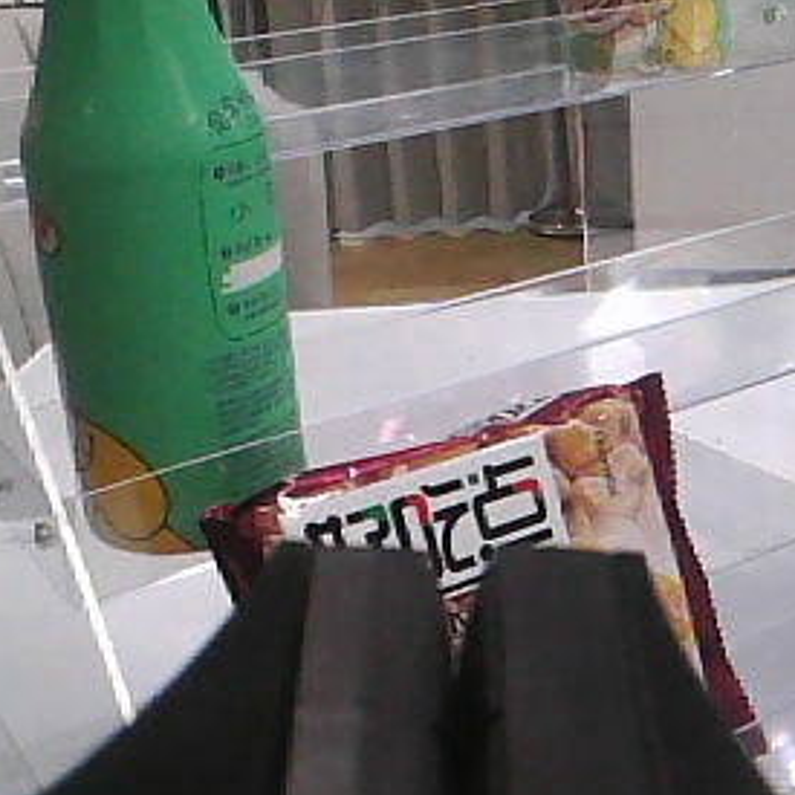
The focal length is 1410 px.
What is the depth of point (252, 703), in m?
0.090
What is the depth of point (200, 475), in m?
0.381
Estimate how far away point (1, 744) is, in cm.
49.4
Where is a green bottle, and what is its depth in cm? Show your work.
Pixel: (148, 166)
Edge pixels: (24, 173), (264, 135)
Apparent span = sqrt((264 - 24)^2 + (173 - 135)^2) = 243 px
Real span: about 6.3 cm
Distance from the camera = focal length * real span / apparent span = 1410 * 6.3 / 243 = 36.6 cm
